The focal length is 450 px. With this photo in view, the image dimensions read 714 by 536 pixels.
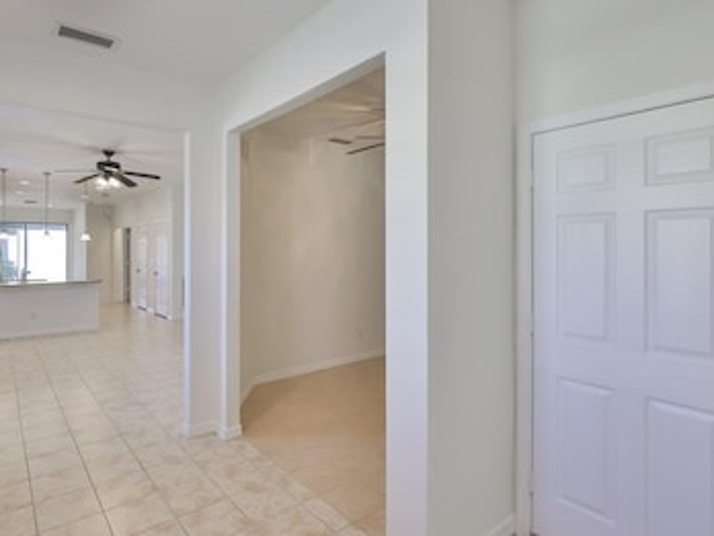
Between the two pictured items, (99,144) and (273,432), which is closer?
(273,432)

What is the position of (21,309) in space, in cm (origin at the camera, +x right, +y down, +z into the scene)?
(-520, 58, 670)

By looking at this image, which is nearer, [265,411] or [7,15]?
[7,15]

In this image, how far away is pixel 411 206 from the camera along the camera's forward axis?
1906mm

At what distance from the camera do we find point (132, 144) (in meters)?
4.67

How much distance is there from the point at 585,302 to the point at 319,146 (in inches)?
146

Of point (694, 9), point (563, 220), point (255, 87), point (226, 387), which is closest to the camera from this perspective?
point (694, 9)

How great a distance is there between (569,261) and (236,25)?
2.18 m

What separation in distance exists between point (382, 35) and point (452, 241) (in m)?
0.98

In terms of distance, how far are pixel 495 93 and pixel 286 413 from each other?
10.1 feet

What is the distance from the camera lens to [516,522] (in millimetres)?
2476

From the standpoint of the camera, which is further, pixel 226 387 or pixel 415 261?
pixel 226 387

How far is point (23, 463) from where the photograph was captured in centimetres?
302

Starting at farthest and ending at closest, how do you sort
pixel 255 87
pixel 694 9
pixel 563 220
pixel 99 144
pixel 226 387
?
1. pixel 99 144
2. pixel 226 387
3. pixel 255 87
4. pixel 563 220
5. pixel 694 9

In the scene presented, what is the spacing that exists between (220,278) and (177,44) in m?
1.69

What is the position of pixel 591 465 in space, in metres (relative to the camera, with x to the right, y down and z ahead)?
(1.02, 0.84, 2.21)

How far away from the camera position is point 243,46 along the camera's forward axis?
2.69m

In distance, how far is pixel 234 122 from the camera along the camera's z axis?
3.12 meters

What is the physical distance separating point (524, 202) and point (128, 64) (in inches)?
108

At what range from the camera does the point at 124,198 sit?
10.0m

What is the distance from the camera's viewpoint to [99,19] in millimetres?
2304

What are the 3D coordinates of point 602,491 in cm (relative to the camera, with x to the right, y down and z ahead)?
(105, 95, 219)

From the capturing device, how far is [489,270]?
7.28ft
